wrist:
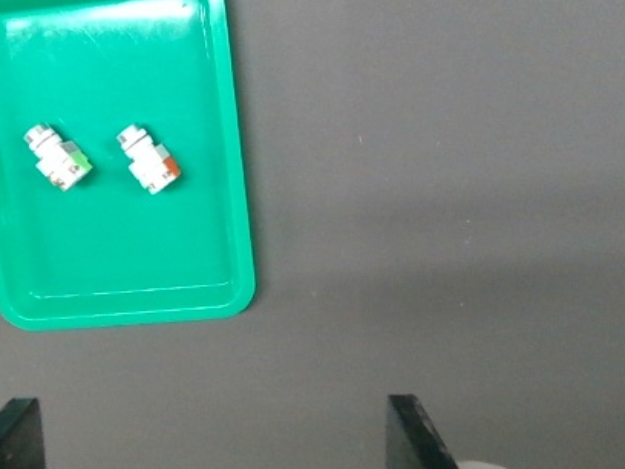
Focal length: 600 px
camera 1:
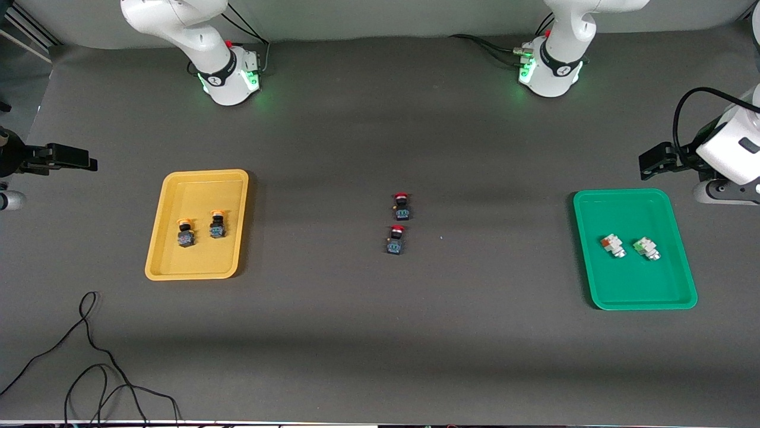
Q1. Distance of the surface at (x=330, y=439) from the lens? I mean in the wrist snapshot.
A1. 65.6 centimetres

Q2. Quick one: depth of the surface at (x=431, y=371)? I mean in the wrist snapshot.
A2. 63.6 centimetres

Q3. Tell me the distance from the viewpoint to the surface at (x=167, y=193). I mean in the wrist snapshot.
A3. 57.1 centimetres

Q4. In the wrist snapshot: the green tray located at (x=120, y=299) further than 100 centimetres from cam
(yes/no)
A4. no

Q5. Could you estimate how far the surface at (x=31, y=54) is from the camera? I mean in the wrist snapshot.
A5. 52.9 centimetres

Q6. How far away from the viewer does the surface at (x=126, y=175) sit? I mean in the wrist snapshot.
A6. 56.5 centimetres

